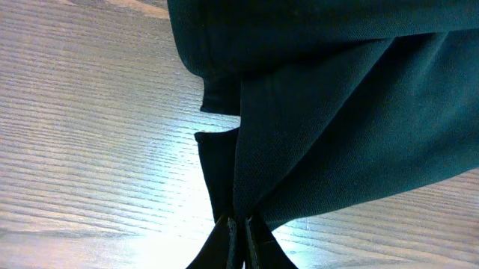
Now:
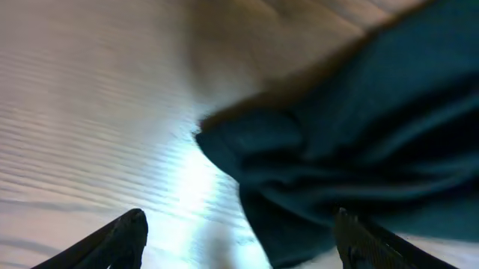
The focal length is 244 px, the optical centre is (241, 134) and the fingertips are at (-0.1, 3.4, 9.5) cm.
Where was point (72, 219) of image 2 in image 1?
[82, 244]
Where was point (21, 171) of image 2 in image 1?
[27, 202]
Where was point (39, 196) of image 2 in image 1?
[47, 225]
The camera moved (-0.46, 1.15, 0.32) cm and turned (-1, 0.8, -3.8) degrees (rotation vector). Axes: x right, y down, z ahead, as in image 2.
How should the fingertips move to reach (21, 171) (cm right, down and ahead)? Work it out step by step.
Match in image 1: (27, 202)
Lens distortion: small
Without the rotation = (27, 202) rotated by (1, -0.8, 3.8) degrees = (18, 184)
Shift in y = 184 - 171 = 13 px
Pixels from centre = 184 - 134 = 50 px
Depth = (focal length × move down - pixels from centre × move ahead) / shift = (244 × 1.15 - 50 × 0.32) / 13 = (280.6 - 16) / 13 = 264.6 / 13 = 20.4 cm
Right of the camera ≈ -18.7 cm
Down from the camera ≈ 3.1 cm
From the fingertips = (right, down, depth) - fingertips = (-18.7, 3.1, 20.4) - (-0.1, 3.4, 9.5) = (-18.6, -0.3, 10.9) cm
Would closing now pinch that exact spot? no
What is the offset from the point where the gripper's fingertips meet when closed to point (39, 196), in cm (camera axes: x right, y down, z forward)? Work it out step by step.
Match in image 1: (47, 225)
Lens distortion: small
Without the rotation = (47, 225) rotated by (1, -0.8, 3.8) degrees = (37, 208)
Shift in y = 208 - 196 = 12 px
Pixels from centre = 208 - 134 = 74 px
Depth = (focal length × move down - pixels from centre × move ahead) / shift = (244 × 1.15 - 74 × 0.32) / 12 = (280.6 - 23.68) / 12 = 256.92 / 12 = 21.4 cm
Right of the camera ≈ -18.0 cm
Down from the camera ≈ 5.5 cm
From the fingertips = (right, down, depth) - fingertips = (-18.0, 5.5, 21.4) - (-0.1, 3.4, 9.5) = (-17.9, 2.1, 11.9) cm
Would closing now pinch that exact spot? no
